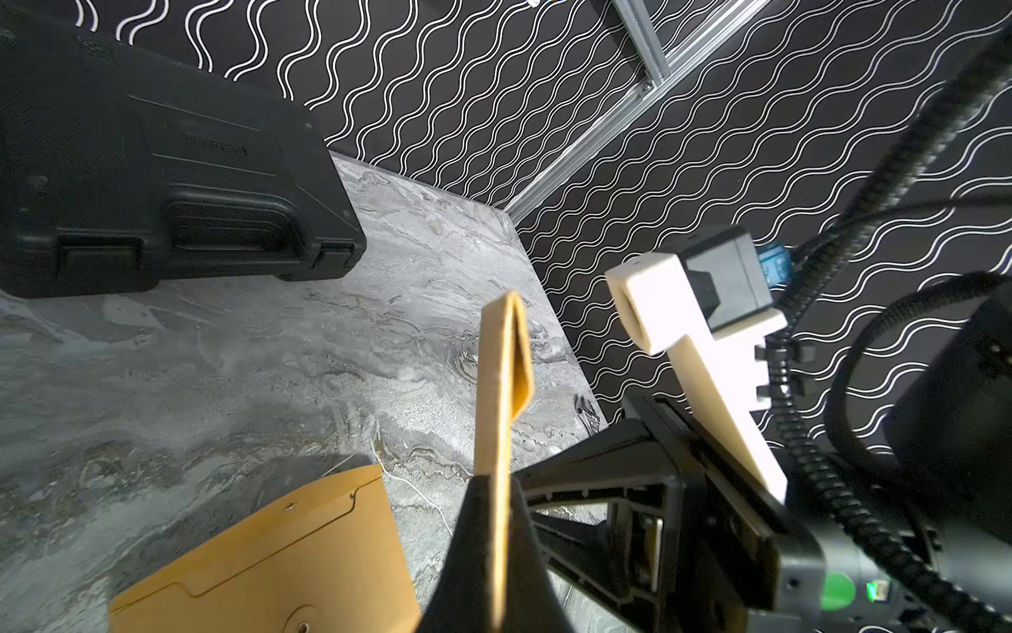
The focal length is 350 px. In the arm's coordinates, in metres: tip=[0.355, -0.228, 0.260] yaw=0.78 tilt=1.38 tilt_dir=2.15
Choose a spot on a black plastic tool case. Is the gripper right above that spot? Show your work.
Black plastic tool case: pixel (170, 174)
Spot straight below the gripper: (211, 613)
Error right in the picture ≈ -0.157 m
Error up in the picture ≈ 0.201 m
Picture right, in the arm's axes = (cos(yaw), sin(yaw)) = (cos(0.78), sin(0.78)) = (0.711, 0.703)
Picture up, in the arm's axes = (-sin(yaw), cos(yaw)) = (-0.703, 0.711)
Move = error right × picture right + error up × picture up = -0.157 × (0.711, 0.703) + 0.201 × (-0.703, 0.711) = (-0.253, 0.033) m
New position = tip + move = (0.355, -0.228) + (-0.253, 0.033) = (0.102, -0.195) m
Length of the move = √((-0.253)² + 0.033²) = 0.255 m
Lined up (within 0.02 m)? 0.255 ≥ 0.02, so no
